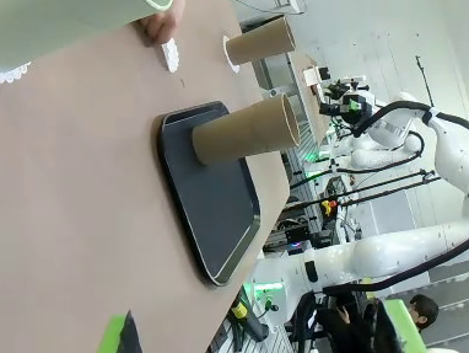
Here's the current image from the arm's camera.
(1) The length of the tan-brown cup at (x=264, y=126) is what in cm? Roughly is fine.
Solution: 16
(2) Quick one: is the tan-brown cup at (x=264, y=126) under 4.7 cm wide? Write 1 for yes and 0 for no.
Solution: 0
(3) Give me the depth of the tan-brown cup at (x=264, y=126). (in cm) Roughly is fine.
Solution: 65
